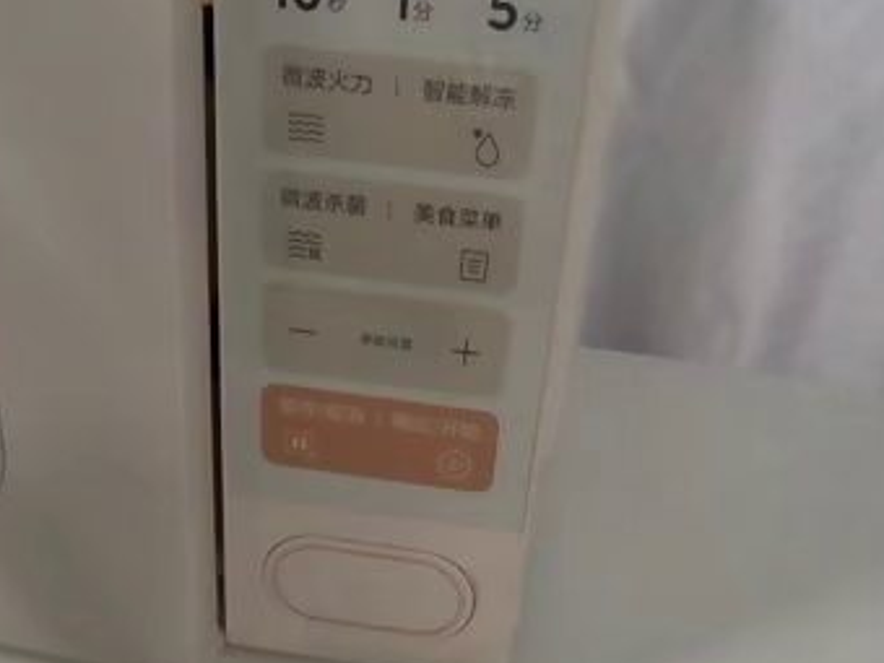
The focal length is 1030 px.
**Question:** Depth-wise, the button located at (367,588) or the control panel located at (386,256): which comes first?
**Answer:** control panel

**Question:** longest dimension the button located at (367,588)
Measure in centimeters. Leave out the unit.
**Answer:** 5.7

